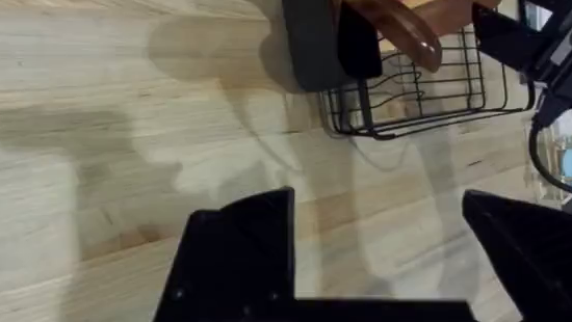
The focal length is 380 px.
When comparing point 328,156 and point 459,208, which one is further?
point 459,208

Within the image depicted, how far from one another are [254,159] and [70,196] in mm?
190

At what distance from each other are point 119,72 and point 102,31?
1.55 inches

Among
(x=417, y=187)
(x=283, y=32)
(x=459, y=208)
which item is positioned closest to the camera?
(x=283, y=32)

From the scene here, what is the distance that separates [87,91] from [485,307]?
73.9 centimetres

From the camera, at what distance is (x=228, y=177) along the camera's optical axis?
42.9 cm

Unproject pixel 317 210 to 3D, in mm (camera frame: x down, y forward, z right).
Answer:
(65, 496, 42)

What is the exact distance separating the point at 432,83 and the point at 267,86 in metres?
0.321

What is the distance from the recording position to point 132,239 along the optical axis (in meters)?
0.373

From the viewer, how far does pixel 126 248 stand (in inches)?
14.53

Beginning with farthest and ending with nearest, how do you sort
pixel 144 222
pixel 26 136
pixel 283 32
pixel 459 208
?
pixel 459 208 > pixel 283 32 > pixel 144 222 > pixel 26 136

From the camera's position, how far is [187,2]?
412 mm

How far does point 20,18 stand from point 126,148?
138 mm

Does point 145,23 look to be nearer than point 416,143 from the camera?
Yes

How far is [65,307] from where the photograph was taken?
0.340m

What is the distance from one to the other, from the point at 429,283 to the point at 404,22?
48.4 centimetres

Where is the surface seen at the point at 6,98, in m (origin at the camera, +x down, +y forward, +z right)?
(-0.053, 0.324, -0.234)

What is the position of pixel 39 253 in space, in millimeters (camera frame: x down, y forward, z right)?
(81, 331, -213)

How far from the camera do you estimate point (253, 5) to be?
454mm

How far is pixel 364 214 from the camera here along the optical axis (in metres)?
0.540

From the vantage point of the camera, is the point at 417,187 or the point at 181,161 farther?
the point at 417,187

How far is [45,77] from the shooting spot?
0.339 metres

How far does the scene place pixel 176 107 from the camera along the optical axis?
400mm
